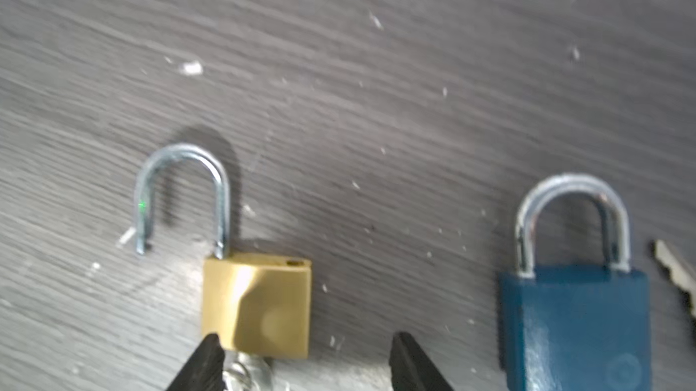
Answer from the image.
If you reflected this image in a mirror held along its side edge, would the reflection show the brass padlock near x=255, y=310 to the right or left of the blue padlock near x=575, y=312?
Right.

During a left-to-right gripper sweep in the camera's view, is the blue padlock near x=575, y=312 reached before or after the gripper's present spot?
After.

